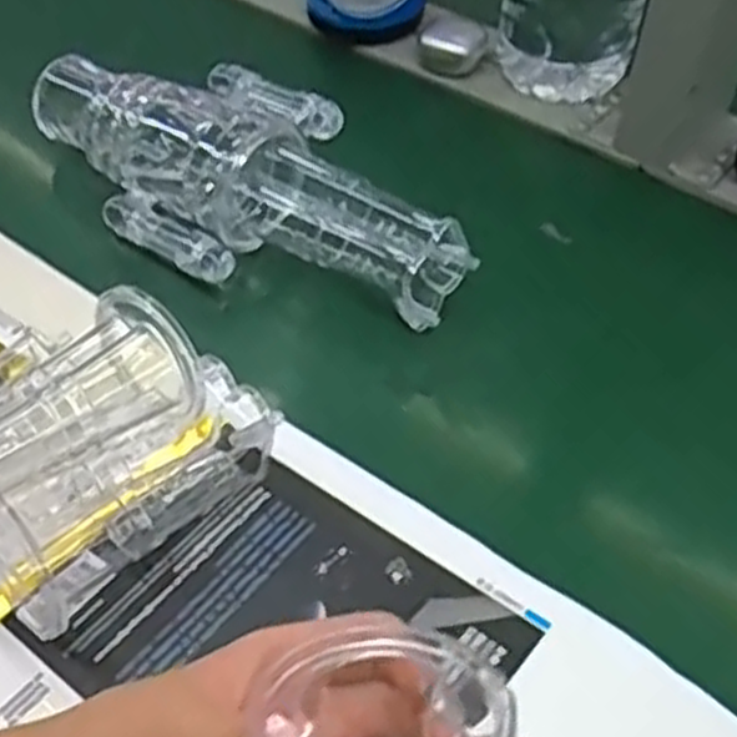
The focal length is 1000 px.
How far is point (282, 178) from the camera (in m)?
0.551
